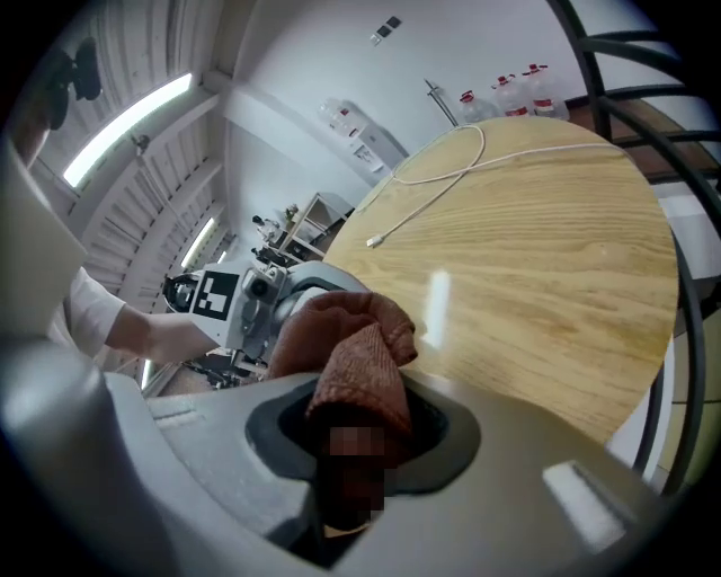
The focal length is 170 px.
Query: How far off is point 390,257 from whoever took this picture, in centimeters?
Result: The camera is separated from point 390,257 by 24.8 centimeters.
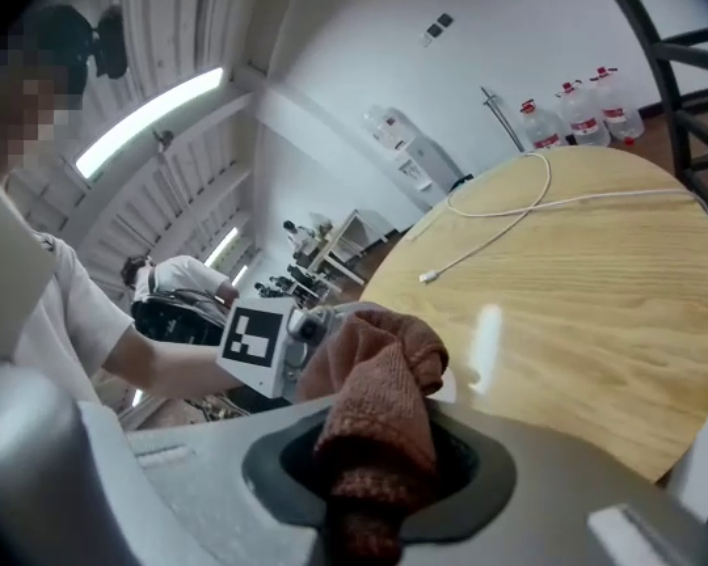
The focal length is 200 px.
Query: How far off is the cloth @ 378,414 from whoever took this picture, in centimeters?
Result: The camera is separated from the cloth @ 378,414 by 6.5 centimeters.
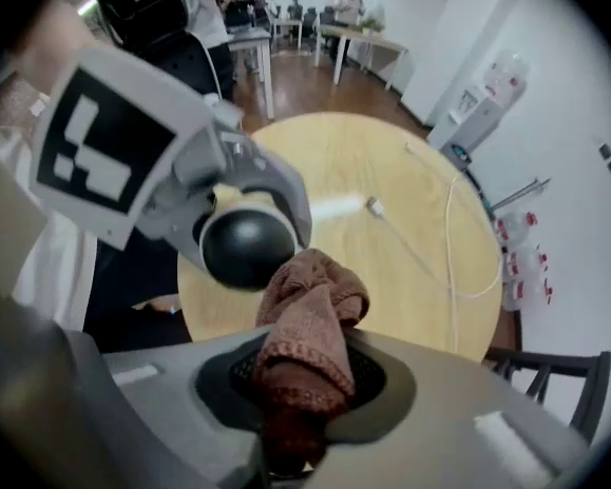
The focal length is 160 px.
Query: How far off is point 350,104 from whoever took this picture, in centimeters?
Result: The camera is separated from point 350,104 by 130.5 centimeters.
